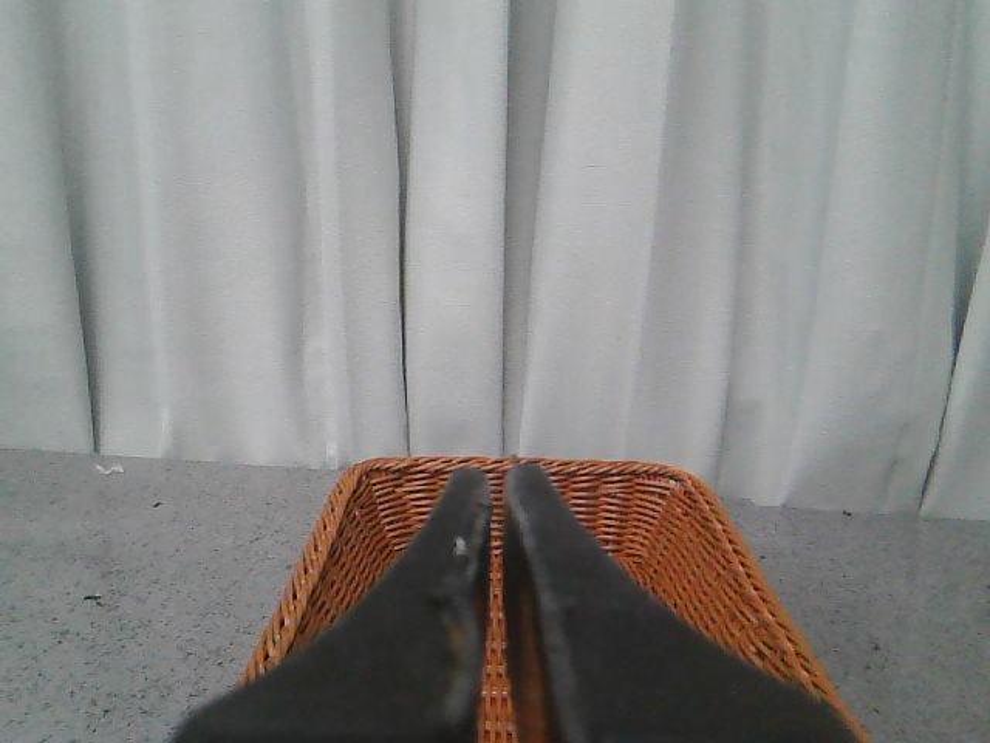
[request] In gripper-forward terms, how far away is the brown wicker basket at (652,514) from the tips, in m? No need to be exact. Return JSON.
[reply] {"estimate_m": 0.35}
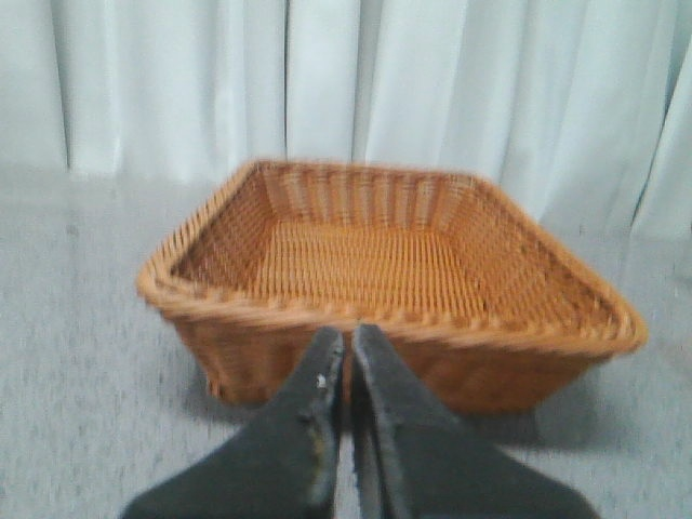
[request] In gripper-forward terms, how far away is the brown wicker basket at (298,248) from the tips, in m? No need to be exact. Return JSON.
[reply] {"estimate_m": 0.34}
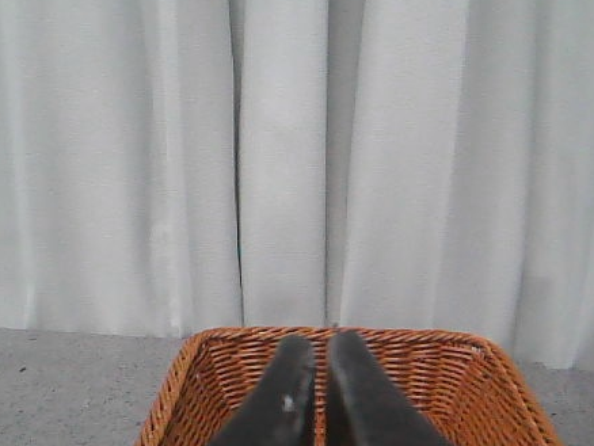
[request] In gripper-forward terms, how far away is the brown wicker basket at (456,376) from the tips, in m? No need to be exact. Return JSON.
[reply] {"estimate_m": 0.35}
